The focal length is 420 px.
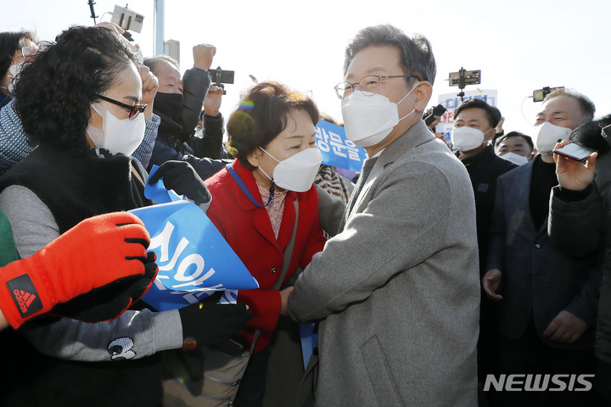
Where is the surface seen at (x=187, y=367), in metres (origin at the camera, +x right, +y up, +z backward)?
(-0.51, -0.70, -1.79)

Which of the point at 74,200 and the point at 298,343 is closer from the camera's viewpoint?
the point at 74,200

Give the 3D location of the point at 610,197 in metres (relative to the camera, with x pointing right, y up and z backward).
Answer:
(1.67, 0.03, -2.29)

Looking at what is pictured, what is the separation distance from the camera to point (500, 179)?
360 cm

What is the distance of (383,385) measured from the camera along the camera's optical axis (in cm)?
155

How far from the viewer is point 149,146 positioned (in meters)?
2.58

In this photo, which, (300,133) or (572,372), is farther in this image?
(572,372)

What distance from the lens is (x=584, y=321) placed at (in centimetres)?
264

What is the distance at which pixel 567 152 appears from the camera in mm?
2361

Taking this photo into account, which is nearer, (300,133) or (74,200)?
(74,200)

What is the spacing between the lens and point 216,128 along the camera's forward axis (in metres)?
3.87

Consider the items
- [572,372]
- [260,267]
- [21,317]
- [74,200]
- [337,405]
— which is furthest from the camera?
[572,372]

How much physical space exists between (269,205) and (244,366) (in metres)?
0.82

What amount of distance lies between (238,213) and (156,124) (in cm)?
96

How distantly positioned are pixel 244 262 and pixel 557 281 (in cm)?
219

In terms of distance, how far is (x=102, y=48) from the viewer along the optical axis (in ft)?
5.26

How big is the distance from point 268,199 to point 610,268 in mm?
1787

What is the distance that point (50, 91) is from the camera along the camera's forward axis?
4.93ft

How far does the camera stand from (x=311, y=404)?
1939 millimetres

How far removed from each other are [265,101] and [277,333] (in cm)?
127

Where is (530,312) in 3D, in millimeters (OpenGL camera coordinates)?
(1634, -791, -3037)

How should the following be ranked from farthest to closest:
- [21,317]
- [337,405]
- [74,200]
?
1. [337,405]
2. [74,200]
3. [21,317]

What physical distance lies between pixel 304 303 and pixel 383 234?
448 mm
